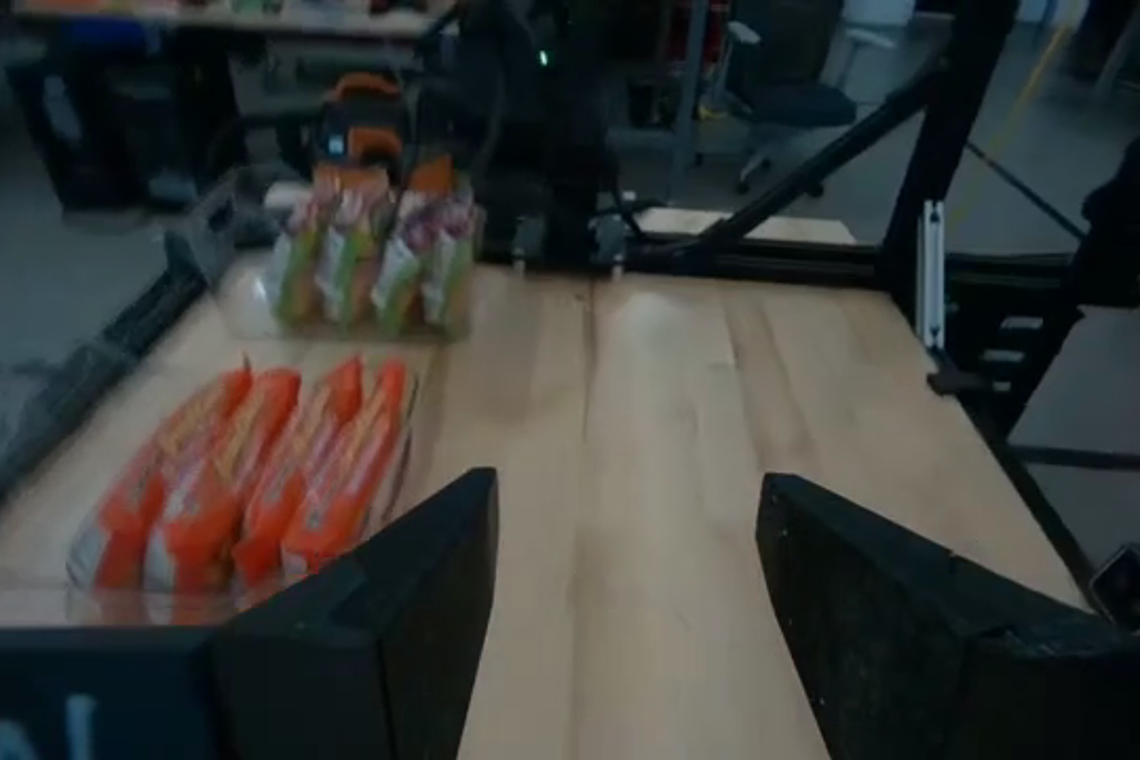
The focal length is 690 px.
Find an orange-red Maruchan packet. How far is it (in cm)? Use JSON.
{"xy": [115, 535], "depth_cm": 32.1}
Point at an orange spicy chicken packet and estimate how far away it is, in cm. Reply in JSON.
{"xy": [330, 408], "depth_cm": 39.1}
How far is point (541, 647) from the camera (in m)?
0.403
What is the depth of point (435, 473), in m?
0.510
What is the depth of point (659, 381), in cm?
61.8
